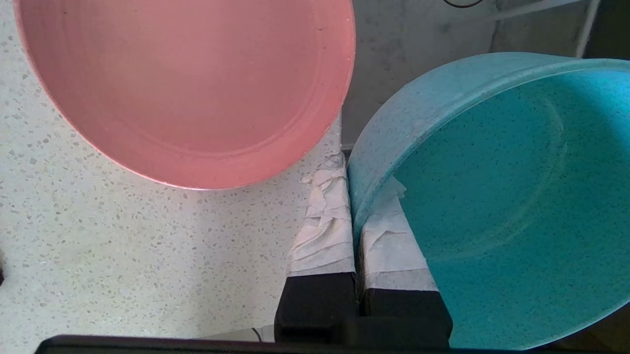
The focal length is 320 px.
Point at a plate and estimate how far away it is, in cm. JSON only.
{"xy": [187, 83], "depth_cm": 23.1}
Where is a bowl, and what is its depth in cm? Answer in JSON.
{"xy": [517, 196], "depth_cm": 18.2}
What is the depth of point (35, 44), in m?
0.187
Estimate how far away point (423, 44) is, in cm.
48.8
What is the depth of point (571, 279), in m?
0.164
